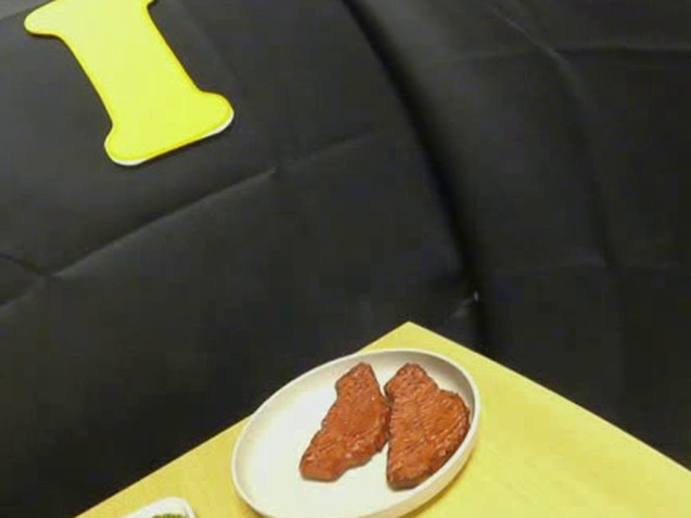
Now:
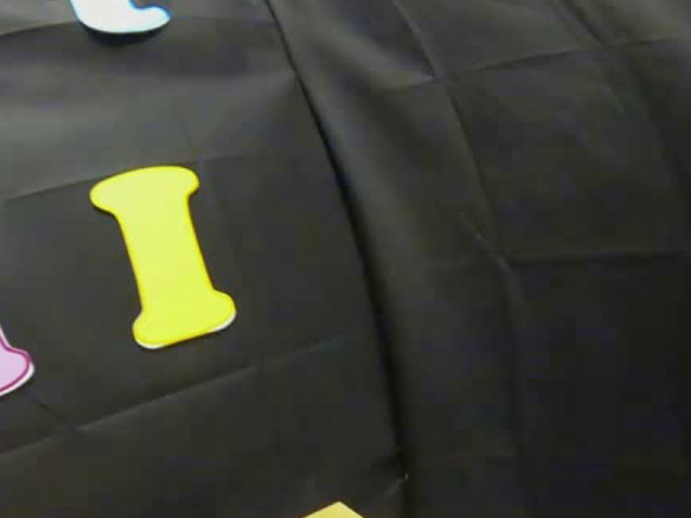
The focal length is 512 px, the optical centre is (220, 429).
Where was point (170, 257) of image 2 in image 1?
[137, 65]
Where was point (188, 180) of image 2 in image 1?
out of view
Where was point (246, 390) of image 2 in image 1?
[264, 203]
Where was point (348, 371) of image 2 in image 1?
[388, 175]
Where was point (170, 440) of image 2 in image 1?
[178, 274]
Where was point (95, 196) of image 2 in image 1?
[30, 23]
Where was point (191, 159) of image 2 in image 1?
out of view
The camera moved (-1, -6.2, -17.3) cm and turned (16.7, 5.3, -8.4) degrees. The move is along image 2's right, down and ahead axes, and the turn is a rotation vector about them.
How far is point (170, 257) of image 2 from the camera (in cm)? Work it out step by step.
Match in image 1: (137, 65)
Lens distortion: too large to triangulate
Estimated depth ≈ 75.7 cm
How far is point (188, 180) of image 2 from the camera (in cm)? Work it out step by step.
Match in image 1: out of view, so can't triangulate
Estimated depth ≈ 75.1 cm
